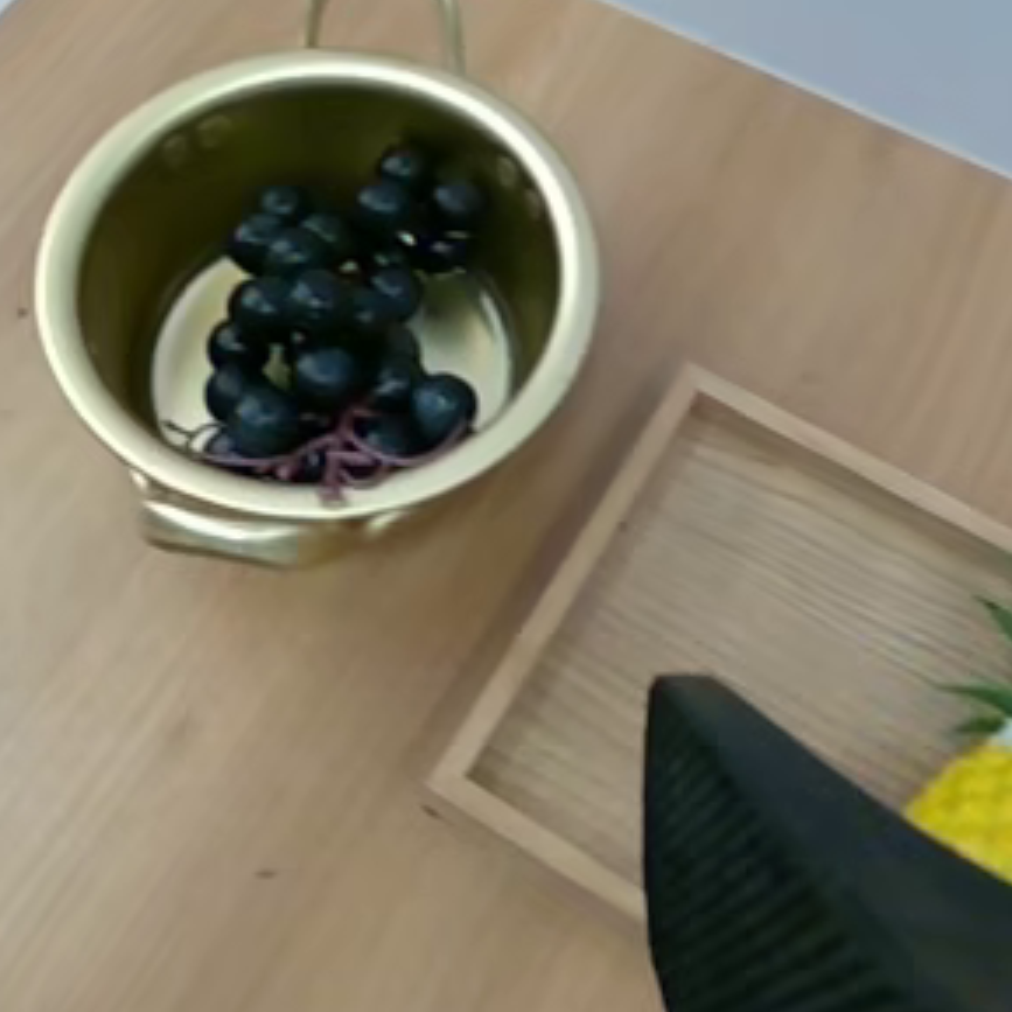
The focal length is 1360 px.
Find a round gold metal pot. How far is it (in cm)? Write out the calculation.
Pixel: (134, 274)
Endpoints: (87, 425), (533, 134)
Apparent span = √((533 − 87)² + (425 − 134)²) = 533 px
Physical span ≈ 16.3 cm
Distance = focal length × physical span ÷ apparent span = 1360 × 16.3 ÷ 533 = 41.6 cm
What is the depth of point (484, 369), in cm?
45.0
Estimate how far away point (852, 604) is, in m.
0.414
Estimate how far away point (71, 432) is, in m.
0.454
